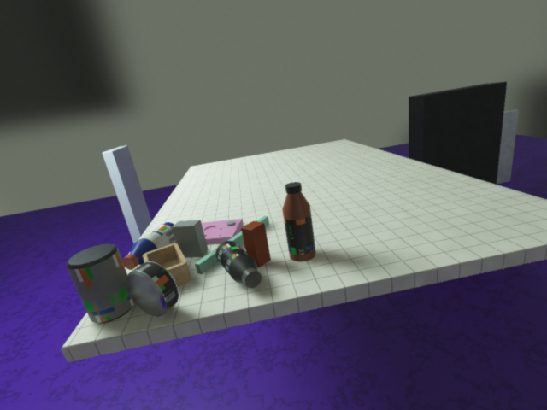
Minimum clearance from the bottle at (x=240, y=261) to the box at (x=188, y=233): 7.0cm
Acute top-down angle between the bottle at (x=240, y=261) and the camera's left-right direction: 61°
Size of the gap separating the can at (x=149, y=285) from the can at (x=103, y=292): 0.9cm
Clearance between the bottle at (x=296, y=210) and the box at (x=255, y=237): 3.7cm
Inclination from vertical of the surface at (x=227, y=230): 88°
